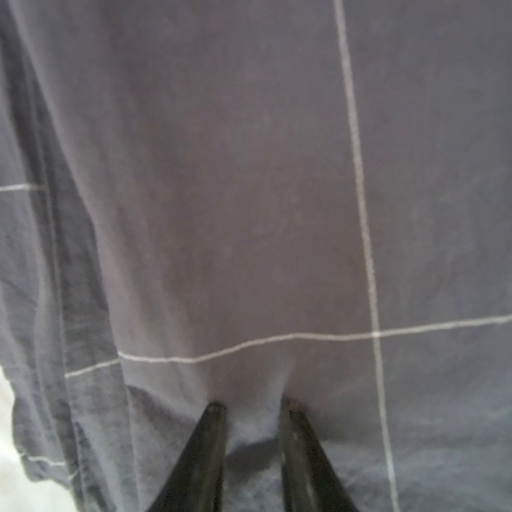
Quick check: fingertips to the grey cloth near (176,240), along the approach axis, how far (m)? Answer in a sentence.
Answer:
The along-axis distance from the fingertips to the grey cloth near (176,240) works out to 0.015 m.
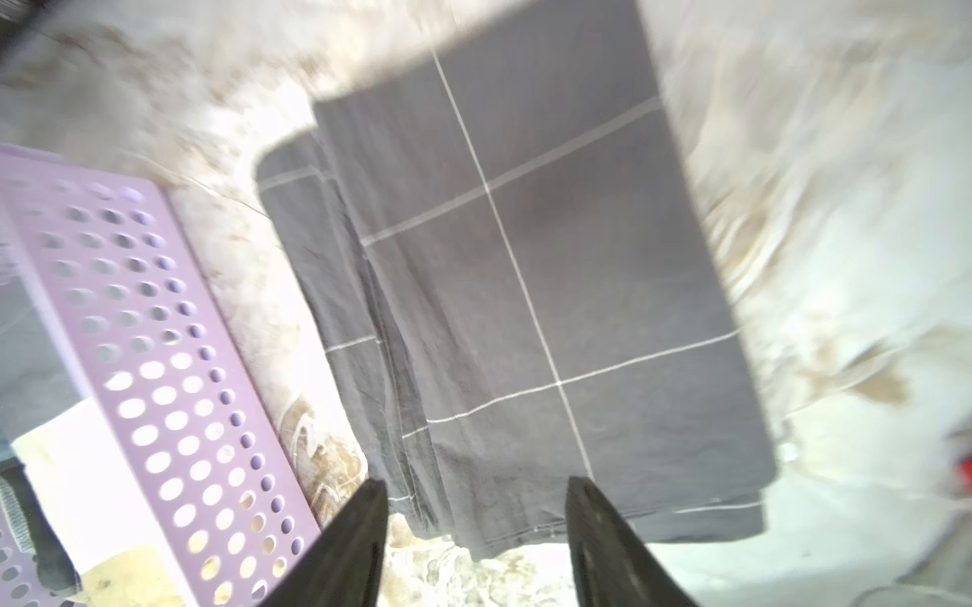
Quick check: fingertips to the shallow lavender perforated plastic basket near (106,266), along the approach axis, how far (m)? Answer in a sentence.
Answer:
The along-axis distance from the fingertips to the shallow lavender perforated plastic basket near (106,266) works out to 0.111 m.
